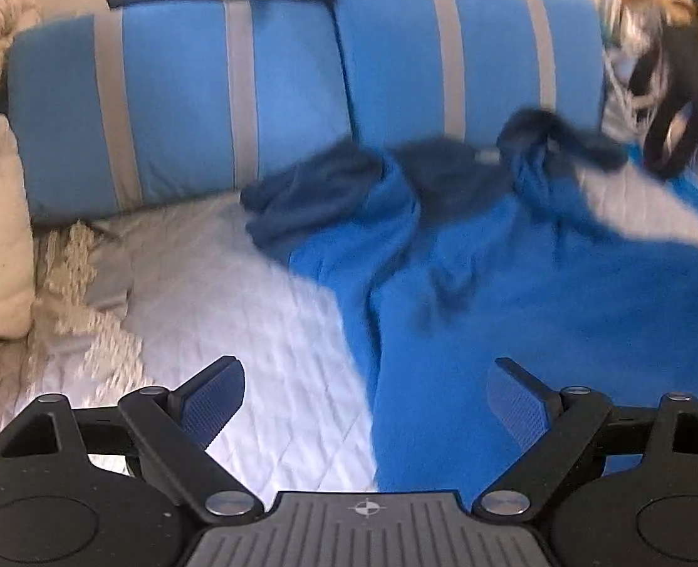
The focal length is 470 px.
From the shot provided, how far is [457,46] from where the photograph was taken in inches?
27.76

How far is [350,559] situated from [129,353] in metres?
0.485

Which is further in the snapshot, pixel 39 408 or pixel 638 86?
pixel 638 86

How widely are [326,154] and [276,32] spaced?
0.247 metres

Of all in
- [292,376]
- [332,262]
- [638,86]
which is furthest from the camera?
[638,86]

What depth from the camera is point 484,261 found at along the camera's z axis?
55.2 cm

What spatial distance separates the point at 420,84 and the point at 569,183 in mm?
299

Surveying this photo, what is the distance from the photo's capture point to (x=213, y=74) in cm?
59.2

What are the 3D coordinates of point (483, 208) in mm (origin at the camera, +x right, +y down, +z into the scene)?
(192, -106, 641)

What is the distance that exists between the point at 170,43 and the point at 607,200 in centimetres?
74.1

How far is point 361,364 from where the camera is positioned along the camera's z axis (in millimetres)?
449

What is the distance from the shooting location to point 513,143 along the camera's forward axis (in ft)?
2.318

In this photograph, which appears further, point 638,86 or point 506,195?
point 638,86

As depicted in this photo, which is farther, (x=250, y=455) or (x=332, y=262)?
(x=332, y=262)

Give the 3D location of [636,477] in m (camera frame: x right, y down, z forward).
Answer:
(0.046, 0.032, 0.060)

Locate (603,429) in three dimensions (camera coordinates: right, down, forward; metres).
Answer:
(0.052, 0.031, 0.082)

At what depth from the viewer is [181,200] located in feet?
2.232

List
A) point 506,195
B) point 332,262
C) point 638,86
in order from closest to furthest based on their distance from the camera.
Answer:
point 332,262 → point 506,195 → point 638,86

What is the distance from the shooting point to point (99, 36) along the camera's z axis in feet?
1.688

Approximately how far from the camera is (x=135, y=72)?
1.798 ft

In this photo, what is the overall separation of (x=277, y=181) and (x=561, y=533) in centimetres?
60.0

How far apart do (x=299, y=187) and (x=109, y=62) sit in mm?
335

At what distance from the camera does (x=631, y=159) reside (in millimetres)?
820
